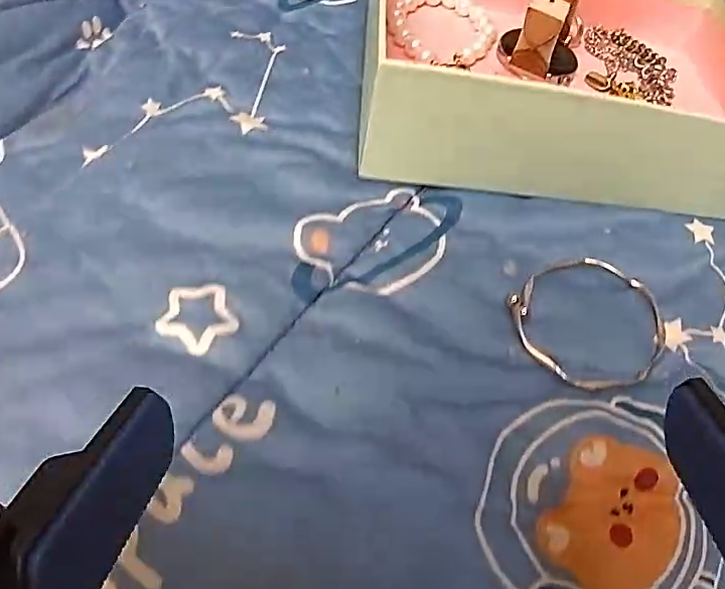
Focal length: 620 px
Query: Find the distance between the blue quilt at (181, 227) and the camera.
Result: I'd estimate 18.2 cm.
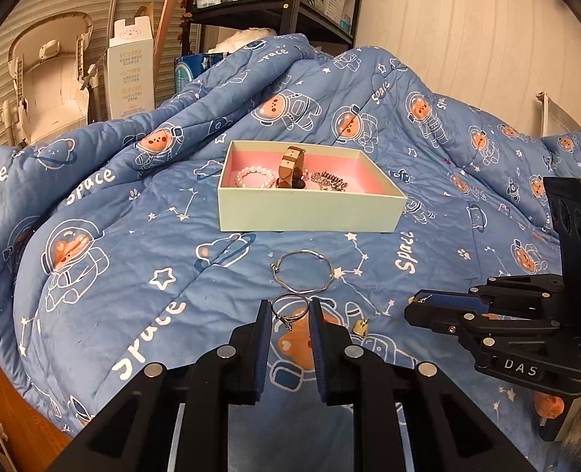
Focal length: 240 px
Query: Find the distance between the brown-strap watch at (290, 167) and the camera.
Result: I'd estimate 27.6 cm.
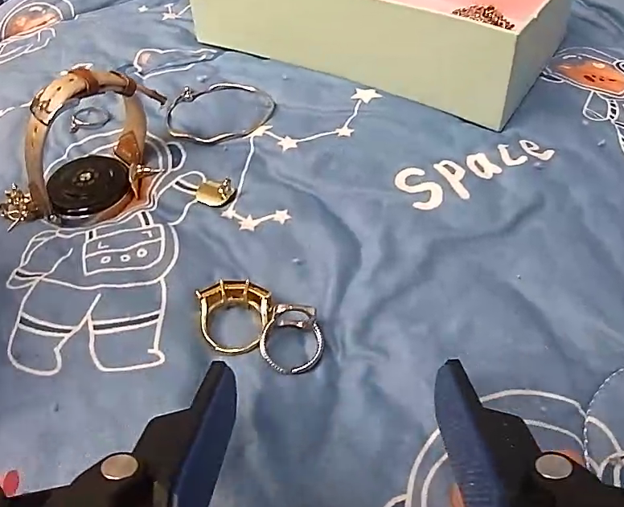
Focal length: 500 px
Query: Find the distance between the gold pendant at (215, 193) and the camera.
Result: I'd estimate 18.8 cm.
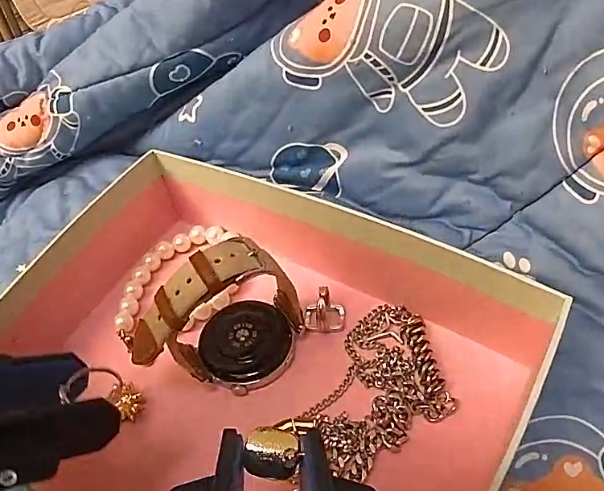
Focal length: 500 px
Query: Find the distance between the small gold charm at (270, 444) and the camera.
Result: I'd estimate 11.2 cm.
